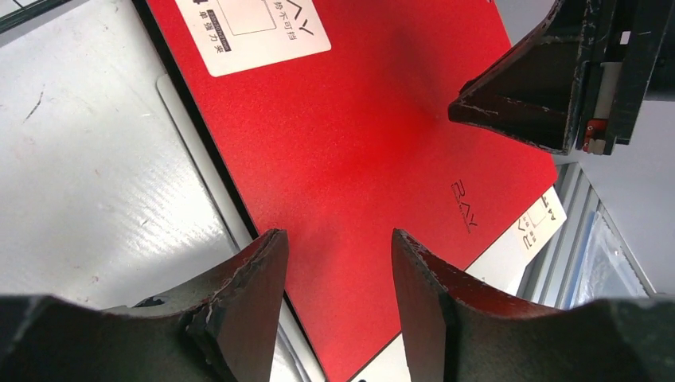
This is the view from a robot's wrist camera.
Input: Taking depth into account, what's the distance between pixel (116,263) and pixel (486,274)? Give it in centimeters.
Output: Roughly 25.4 cm.
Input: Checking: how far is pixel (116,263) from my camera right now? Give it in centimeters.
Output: Roughly 15.9 cm.
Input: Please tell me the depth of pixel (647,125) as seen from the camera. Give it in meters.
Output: Roughly 0.371 m.
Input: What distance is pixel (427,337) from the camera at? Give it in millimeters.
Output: Roughly 86 mm.
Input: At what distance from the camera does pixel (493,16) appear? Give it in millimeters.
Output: Roughly 320 mm.
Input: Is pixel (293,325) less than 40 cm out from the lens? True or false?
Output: True.
